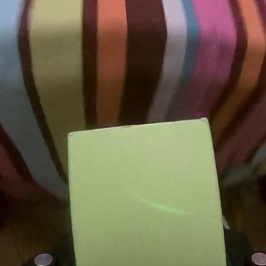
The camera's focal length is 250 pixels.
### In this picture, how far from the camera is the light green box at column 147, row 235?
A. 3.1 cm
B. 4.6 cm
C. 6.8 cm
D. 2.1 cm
C

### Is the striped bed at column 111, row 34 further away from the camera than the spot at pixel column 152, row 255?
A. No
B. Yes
B

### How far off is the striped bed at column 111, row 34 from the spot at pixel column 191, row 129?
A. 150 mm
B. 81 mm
B

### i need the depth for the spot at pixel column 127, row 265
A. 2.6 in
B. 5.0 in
A

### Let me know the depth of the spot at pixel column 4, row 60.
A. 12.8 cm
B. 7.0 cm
A

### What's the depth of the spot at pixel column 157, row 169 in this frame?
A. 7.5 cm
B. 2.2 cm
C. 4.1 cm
A

